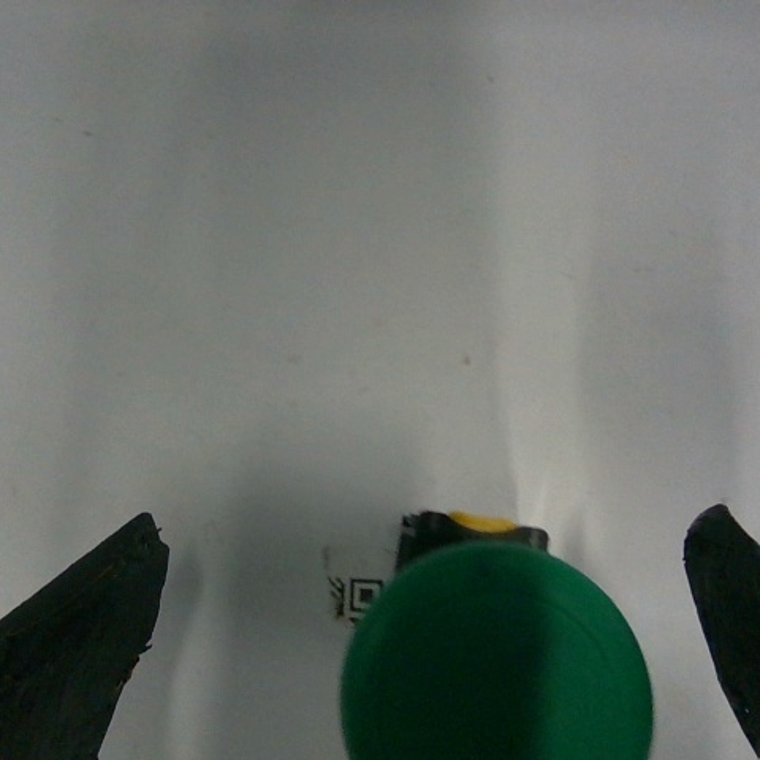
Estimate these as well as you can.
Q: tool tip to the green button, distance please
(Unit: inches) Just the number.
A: 1.1
